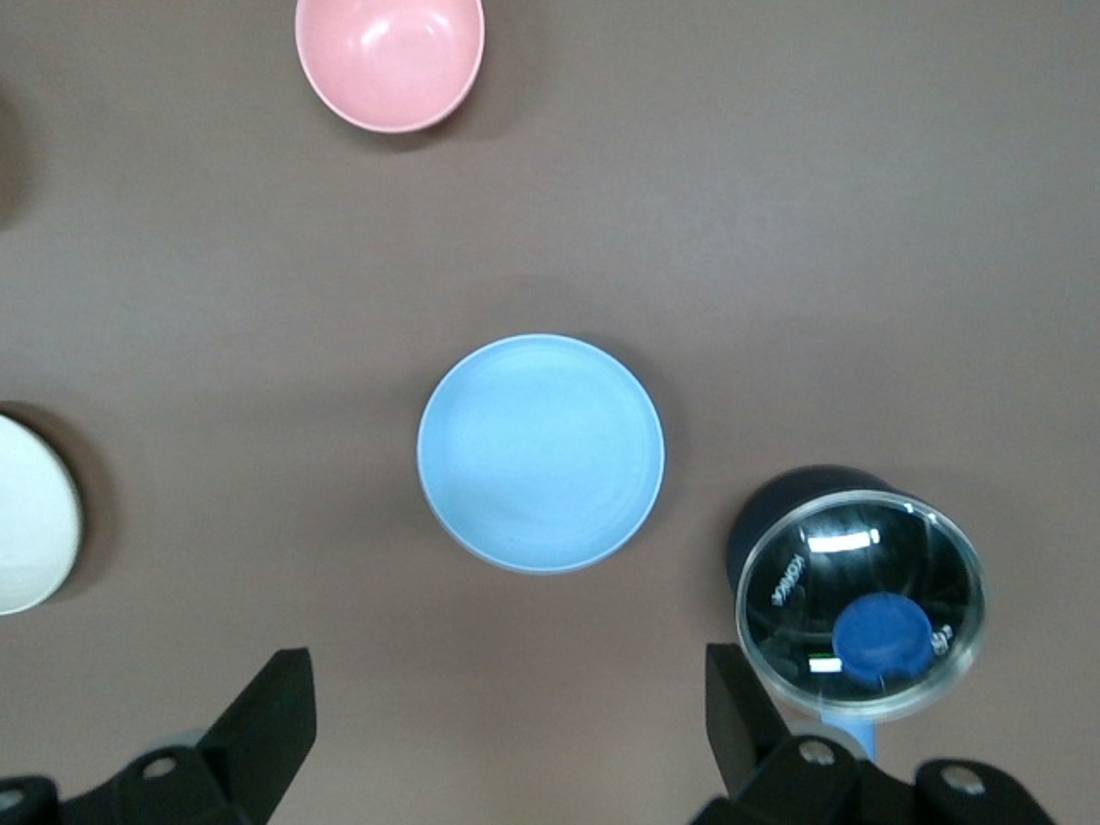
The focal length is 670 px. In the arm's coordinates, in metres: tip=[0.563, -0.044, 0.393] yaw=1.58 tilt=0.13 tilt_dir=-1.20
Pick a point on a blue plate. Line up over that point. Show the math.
Blue plate: at (540, 446)
Going straight down, the gripper lands at: (594, 411)
Error right in the image ≈ -0.045 m
Error up in the image ≈ -0.030 m
Image right, in the arm's axes = (cos(yaw), sin(yaw)) = (cos(1.58), sin(1.58)) = (-0.009, 1.000)
Image up, in the arm's axes = (-sin(yaw), cos(yaw)) = (-1.000, -0.009)
Move = error right * image right + error up * image up = -0.045 * (-0.009, 1.000) + (-0.030) * (-1.000, -0.009) = (0.030, -0.045) m
Target = tip + move = (0.563, -0.044) + (0.030, -0.045) = (0.593, -0.089) m
Distance to move = sqrt(0.030^2 + (-0.045)^2) = 0.054 m
Lined up before moving (within 0.02 m)? 0.054 >= 0.02, so no
